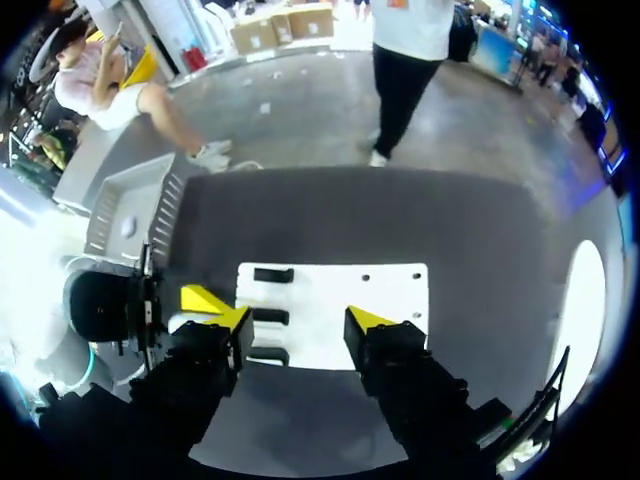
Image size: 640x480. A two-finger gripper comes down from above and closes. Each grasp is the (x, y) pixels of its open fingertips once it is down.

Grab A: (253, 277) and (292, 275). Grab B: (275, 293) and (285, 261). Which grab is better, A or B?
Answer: B

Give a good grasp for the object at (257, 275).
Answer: [[276, 290], [278, 263]]

